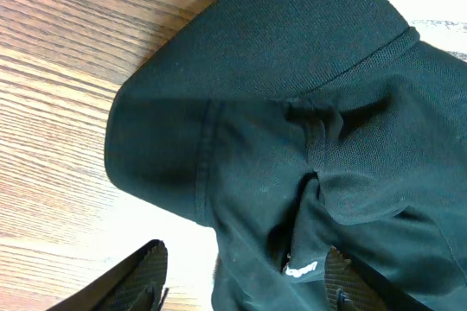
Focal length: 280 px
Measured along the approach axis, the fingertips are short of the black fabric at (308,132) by 9cm.
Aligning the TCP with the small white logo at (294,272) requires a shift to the right.
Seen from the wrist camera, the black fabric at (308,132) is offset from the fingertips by 4cm right.
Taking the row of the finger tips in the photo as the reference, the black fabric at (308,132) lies above it.
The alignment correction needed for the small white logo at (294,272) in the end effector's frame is 4cm right and 10cm down.
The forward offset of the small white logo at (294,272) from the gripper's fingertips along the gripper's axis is 9cm.
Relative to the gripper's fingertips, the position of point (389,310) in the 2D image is lower.
